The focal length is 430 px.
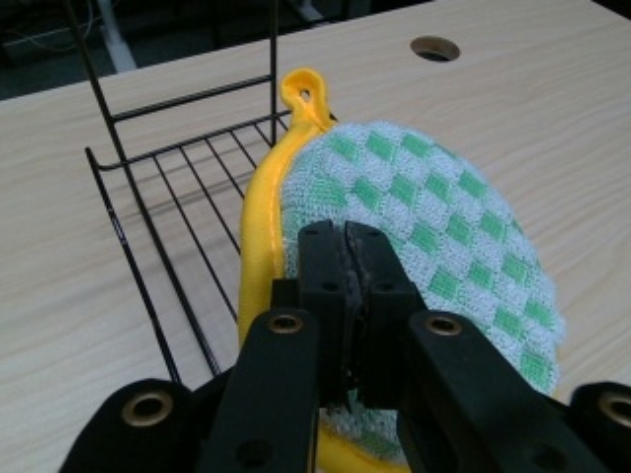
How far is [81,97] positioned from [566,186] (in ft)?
1.294

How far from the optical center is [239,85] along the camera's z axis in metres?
0.272

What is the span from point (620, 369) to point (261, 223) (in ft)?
0.754

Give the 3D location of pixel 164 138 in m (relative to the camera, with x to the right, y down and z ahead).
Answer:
(-0.118, -0.076, 0.329)

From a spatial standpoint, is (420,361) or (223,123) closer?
(420,361)

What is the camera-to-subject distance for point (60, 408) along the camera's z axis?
0.205m

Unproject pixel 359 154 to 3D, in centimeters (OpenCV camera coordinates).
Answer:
(1.4, -2.7, 14.1)

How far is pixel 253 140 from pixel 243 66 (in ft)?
0.349

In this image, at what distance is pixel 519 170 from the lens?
1.085 ft

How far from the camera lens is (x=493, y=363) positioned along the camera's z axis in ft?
0.210

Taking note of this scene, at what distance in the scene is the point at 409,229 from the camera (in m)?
0.132

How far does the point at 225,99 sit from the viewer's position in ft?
1.192

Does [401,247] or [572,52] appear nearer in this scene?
[401,247]

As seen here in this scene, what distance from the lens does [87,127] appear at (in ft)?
1.088

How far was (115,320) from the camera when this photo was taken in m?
0.236

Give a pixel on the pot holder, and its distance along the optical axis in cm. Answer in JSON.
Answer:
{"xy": [417, 211], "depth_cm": 13.8}

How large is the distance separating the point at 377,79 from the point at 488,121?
4.09 inches

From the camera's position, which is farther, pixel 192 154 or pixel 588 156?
pixel 588 156
